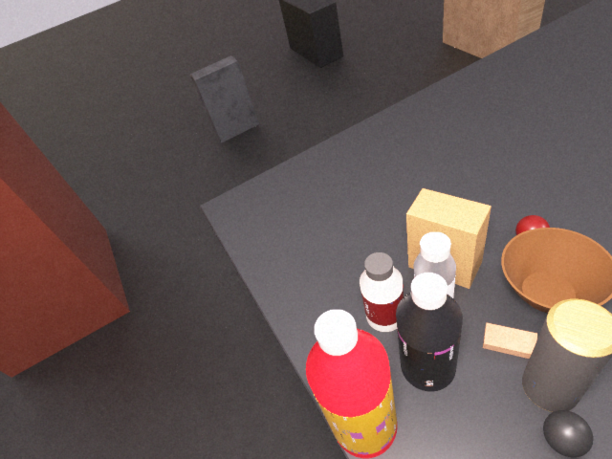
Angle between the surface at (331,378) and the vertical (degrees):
27
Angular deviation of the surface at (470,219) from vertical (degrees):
90
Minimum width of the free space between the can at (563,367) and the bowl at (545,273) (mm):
36
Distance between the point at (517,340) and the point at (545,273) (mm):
110
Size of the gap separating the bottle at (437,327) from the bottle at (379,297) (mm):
26
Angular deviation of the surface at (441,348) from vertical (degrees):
1
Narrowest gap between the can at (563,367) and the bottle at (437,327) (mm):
66
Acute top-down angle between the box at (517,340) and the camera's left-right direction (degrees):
21
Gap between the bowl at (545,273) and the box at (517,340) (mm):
26
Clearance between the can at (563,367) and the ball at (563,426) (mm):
4
